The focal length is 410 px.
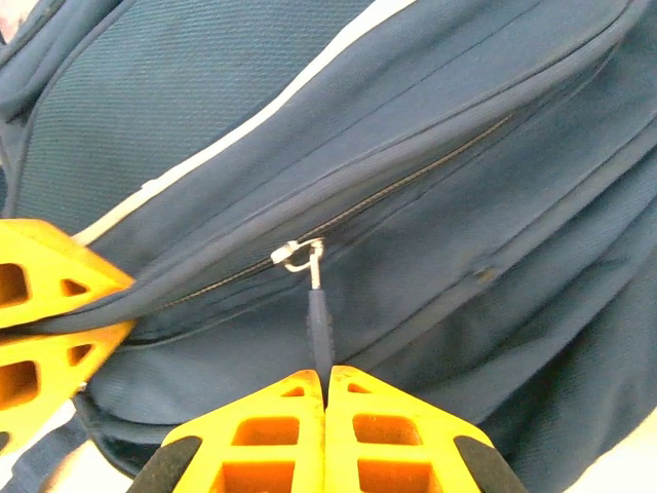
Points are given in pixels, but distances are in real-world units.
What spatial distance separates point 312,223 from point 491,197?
47mm

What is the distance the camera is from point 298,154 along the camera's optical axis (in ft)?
0.35

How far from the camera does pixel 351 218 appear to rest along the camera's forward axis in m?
0.10

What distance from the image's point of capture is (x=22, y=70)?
0.16 m

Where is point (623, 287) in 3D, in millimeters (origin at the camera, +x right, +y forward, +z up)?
(82, 110, -12)

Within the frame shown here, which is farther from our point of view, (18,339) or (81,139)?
(81,139)

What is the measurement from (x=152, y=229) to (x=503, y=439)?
119 millimetres

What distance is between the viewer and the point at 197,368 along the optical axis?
116mm

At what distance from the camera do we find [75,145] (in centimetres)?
14.1

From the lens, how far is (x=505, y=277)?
107 millimetres

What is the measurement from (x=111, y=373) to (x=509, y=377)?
0.12 meters

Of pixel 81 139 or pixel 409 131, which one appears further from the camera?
pixel 81 139

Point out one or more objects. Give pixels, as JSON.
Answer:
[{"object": "small silver ring", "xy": [298, 251]}]

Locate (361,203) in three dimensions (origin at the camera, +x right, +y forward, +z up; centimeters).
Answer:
(0.9, 10.0, 1.0)

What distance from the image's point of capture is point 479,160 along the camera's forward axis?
10.4 cm

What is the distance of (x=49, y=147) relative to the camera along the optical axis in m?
0.14

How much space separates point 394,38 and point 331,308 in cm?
7.1

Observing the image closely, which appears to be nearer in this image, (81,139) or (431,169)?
(431,169)
